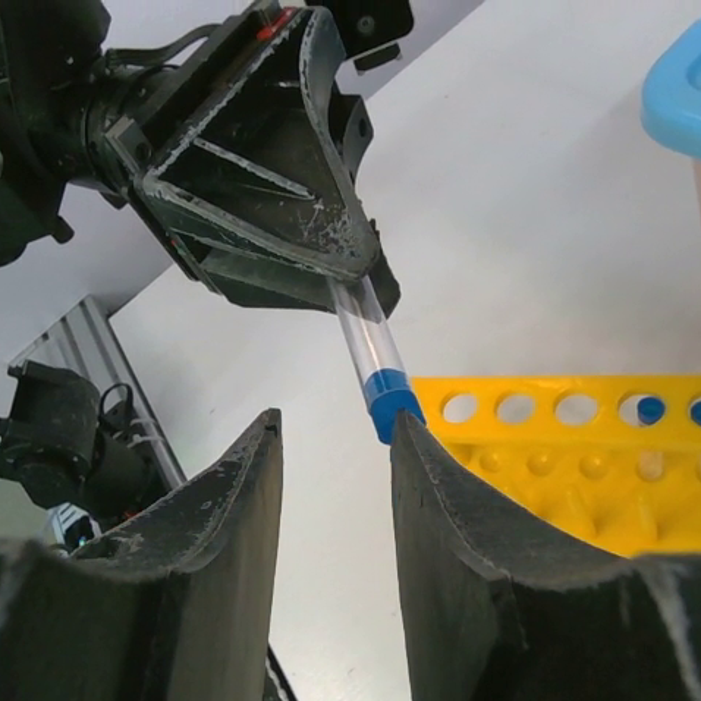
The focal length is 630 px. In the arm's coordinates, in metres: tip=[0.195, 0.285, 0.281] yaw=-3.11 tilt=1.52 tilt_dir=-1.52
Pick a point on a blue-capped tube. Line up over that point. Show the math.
Blue-capped tube: pixel (358, 308)
Where the gripper would land: (559, 642)
Error right in the picture: about 0.002 m
Error up in the picture: about 0.041 m
Picture right, in the arm's axes = (cos(yaw), sin(yaw)) = (cos(-3.11), sin(-3.11)) = (-1.000, -0.032)
Picture up, in the arm's axes = (-sin(yaw), cos(yaw)) = (0.032, -1.000)
Move = error right * picture right + error up * picture up = 0.002 * (-1.000, -0.032) + 0.041 * (0.032, -1.000) = (-0.001, -0.041) m
Target = tip + move = (0.195, 0.285) + (-0.001, -0.041) = (0.194, 0.244) m
Length of the move = sqrt((-0.001)^2 + (-0.041)^2) = 0.041 m
Lined up before moving (within 0.02 m)? 0.041 >= 0.02, so no
